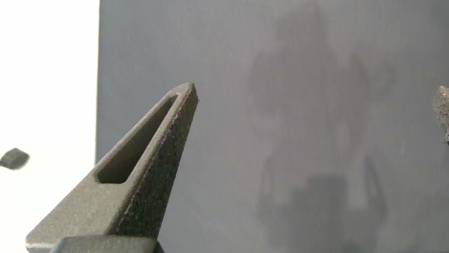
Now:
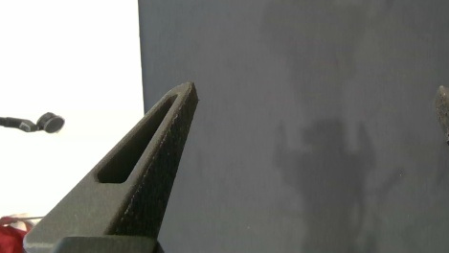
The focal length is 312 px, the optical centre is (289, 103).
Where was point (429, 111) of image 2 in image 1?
[429, 71]
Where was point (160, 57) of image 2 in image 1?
[117, 26]
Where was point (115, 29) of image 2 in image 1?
[69, 1]
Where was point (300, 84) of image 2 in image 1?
[277, 48]
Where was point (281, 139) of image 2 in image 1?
[256, 112]
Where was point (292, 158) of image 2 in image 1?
[269, 134]
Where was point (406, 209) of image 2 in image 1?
[413, 191]
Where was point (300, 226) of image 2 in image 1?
[280, 221]
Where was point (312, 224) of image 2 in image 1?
[296, 217]
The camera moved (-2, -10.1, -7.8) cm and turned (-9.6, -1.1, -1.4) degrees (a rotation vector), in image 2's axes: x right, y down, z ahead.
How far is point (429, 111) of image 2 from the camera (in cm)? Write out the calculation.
In image 1: (429, 71)
Lens distortion: small
Without the rotation = (429, 71) rotated by (9.6, 1.1, 1.4) degrees = (442, 20)
Parallax in y = 20 - 111 = -91 px
Pixels from centre = 20 - 103 = -83 px
Depth = (focal length * move down - pixels from centre * move ahead) / parallax = (312 * (-10.1) - (-83) * (-7.8)) / (-91) = (-3151.2 - 647.4) / (-91) = -3798.6 / (-91) = 41.7 cm
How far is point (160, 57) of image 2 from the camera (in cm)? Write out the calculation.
In image 1: (117, 26)
Lens distortion: small
Without the rotation = (117, 26) rotated by (9.6, 1.1, 1.4) degrees = (118, -36)
Parallax in y = -36 - 57 = -93 px
Pixels from centre = -36 - 103 = -139 px
Depth = (focal length * move down - pixels from centre * move ahead) / parallax = (312 * (-10.1) - (-139) * (-7.8)) / (-93) = (-3151.2 - 1084.2) / (-93) = -4235.4 / (-93) = 45.5 cm
